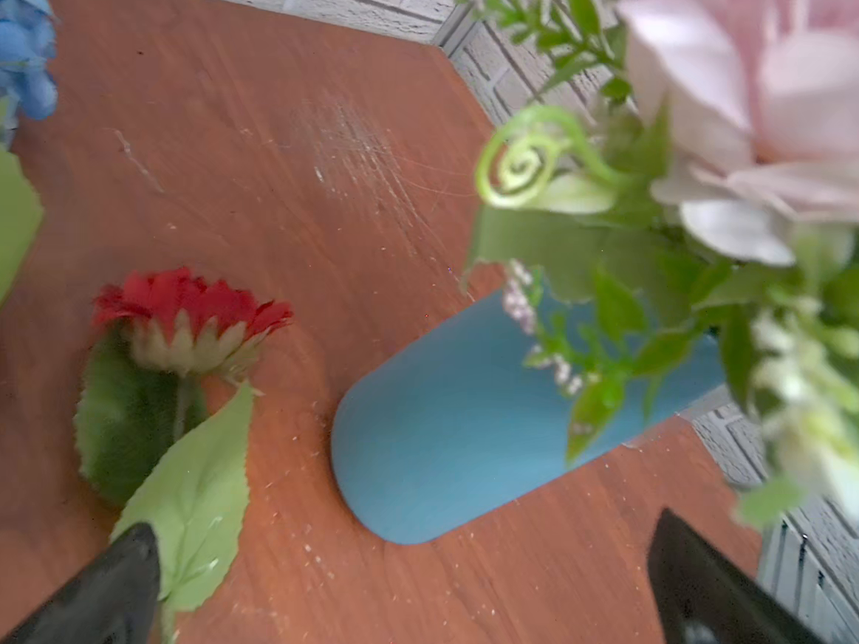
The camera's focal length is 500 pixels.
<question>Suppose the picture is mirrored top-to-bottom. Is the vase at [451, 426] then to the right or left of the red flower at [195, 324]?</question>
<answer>right</answer>
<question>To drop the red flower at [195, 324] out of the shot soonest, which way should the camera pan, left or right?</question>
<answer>right</answer>
